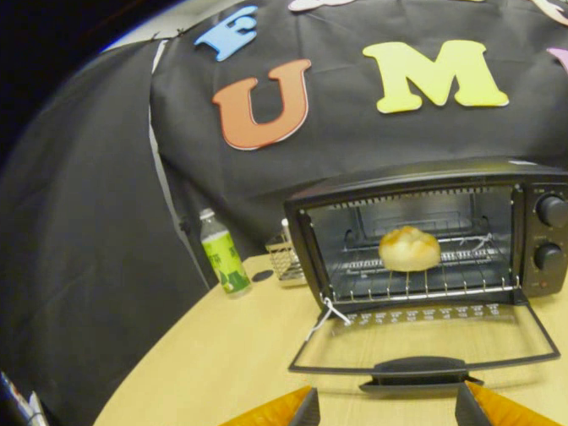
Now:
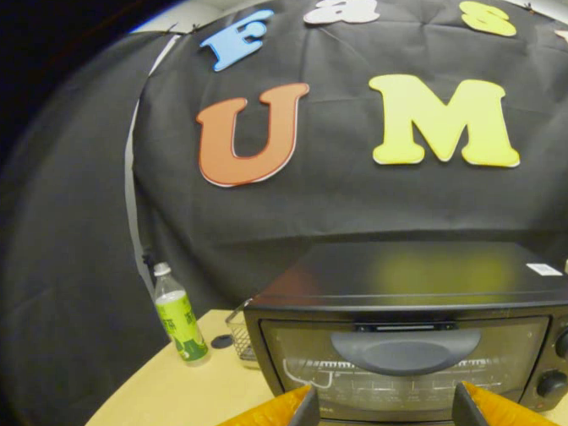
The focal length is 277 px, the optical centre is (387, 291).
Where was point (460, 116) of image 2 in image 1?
[448, 69]
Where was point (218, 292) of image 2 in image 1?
[255, 241]
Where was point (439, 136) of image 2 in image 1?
[432, 86]
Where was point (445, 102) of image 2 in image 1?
[433, 59]
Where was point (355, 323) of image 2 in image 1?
[369, 196]
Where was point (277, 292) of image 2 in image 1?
[310, 190]
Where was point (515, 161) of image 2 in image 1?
[504, 101]
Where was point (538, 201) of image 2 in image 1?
[532, 133]
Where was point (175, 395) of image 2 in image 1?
[220, 320]
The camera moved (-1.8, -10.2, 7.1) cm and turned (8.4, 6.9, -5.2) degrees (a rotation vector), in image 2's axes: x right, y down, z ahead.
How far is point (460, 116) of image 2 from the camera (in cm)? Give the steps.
Match in image 1: (448, 69)
Lens distortion: too large to triangulate
Depth by eye ≈ 50.6 cm
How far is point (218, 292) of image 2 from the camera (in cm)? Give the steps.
Match in image 1: (255, 241)
Lens distortion: too large to triangulate
Depth by eye ≈ 62.9 cm
